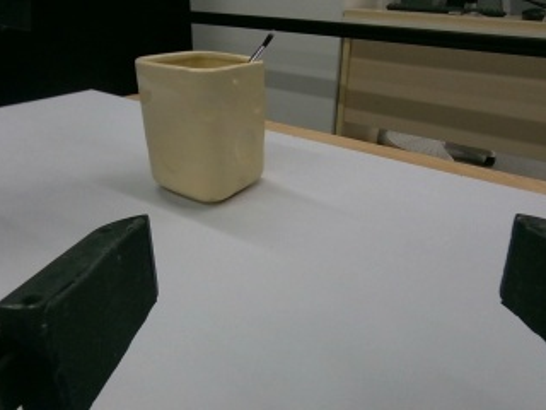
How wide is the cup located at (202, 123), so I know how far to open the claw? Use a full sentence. The width of the cup located at (202, 123) is 9.9 centimeters.
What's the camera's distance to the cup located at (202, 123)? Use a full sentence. Looking through the camera, the cup located at (202, 123) is about 27.1 centimeters away.
